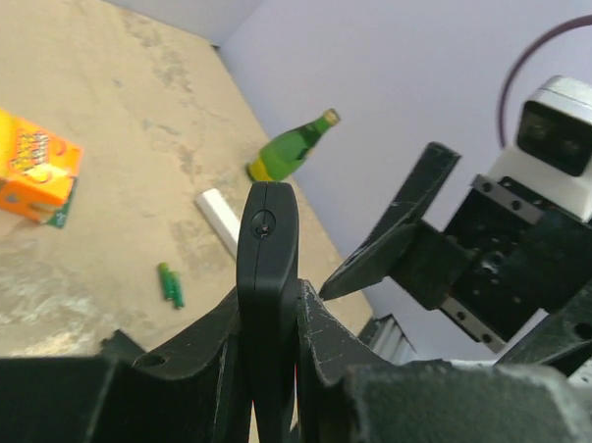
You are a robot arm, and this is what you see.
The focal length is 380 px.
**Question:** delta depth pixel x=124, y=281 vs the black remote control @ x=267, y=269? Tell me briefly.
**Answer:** Something like 30.9 cm.

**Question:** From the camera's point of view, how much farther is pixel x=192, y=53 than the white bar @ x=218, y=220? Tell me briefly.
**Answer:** Roughly 23.2 cm.

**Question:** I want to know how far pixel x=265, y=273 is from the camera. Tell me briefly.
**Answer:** 8.2 cm, roughly.

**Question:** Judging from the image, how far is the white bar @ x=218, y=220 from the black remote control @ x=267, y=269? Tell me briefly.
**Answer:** Looks like 46.1 cm.

